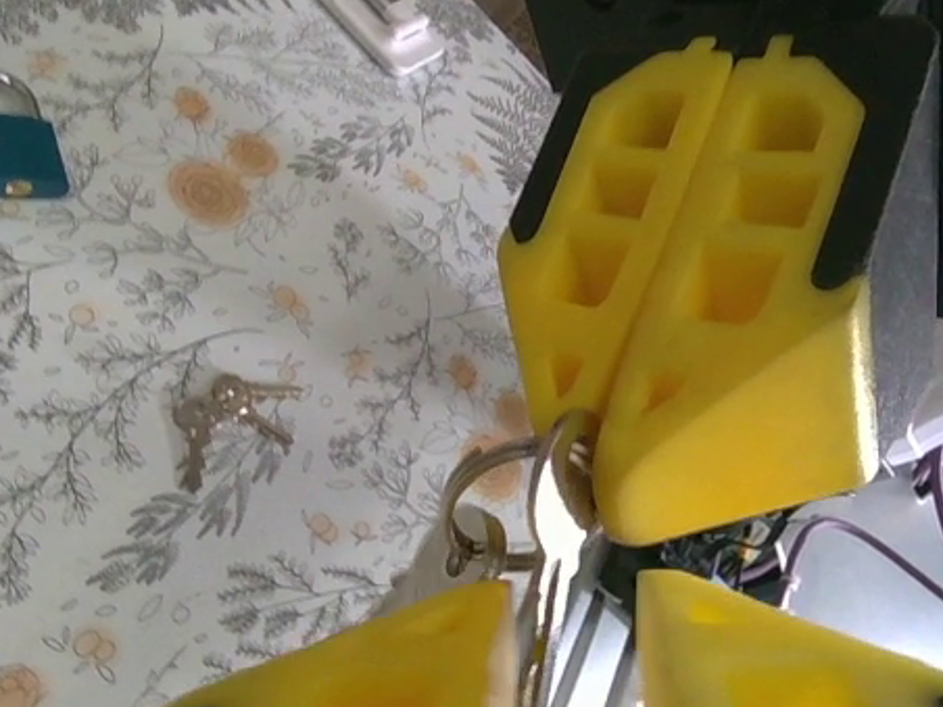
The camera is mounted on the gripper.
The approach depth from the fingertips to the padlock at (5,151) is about 0.259 metres.
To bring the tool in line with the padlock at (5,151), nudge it left.
